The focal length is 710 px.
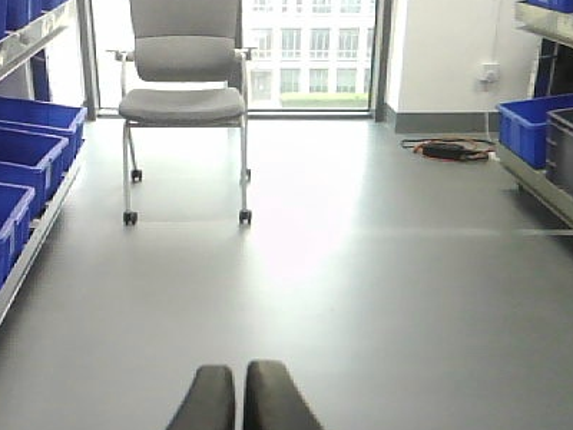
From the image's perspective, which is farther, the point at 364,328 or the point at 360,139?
the point at 360,139

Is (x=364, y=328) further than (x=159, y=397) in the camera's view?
Yes

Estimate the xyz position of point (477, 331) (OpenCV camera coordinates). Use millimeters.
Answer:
(523, 322, 1978)

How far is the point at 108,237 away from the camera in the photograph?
2.542 metres

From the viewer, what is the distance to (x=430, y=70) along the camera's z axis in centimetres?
384.1

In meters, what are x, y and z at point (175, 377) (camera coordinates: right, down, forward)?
(-0.278, 0.407, 1.746)

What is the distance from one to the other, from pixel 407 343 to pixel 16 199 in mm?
1137

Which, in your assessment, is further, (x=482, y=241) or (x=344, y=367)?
(x=482, y=241)

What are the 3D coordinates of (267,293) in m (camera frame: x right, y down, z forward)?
(-0.060, 0.241, 2.175)

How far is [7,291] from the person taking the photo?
1.720 metres

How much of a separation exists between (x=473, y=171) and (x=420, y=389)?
166.8 centimetres

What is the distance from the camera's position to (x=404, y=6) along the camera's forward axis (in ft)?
12.261

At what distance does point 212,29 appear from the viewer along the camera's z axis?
2943mm

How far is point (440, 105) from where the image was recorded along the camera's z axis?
3.914m

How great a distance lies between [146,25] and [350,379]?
5.942 ft

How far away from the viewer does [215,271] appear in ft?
7.568

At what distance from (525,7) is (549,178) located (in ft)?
2.132

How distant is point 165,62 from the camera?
290.4cm

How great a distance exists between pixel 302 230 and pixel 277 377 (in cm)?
250.4

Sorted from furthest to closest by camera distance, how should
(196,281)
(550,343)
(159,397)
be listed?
(196,281), (550,343), (159,397)

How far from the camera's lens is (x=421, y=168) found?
325.7 cm

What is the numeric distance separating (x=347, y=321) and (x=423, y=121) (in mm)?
2164

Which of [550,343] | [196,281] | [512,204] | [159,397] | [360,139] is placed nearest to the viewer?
[159,397]
